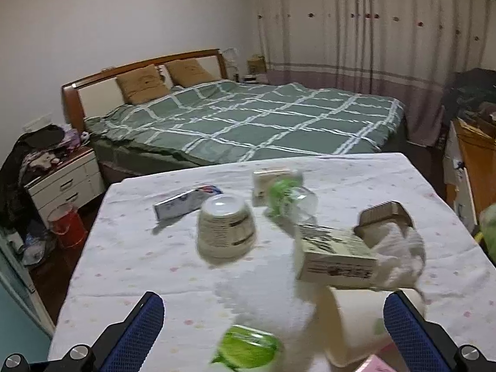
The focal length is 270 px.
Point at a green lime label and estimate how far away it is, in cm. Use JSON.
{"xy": [248, 349], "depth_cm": 18.3}
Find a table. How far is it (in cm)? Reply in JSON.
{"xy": [132, 265], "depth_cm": 33.2}
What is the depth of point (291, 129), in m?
1.287
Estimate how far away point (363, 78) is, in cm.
263.2
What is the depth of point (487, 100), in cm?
148.0
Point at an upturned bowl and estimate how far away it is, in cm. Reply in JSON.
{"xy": [226, 227], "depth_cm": 33.1}
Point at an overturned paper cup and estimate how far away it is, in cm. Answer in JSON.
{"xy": [355, 327], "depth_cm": 19.1}
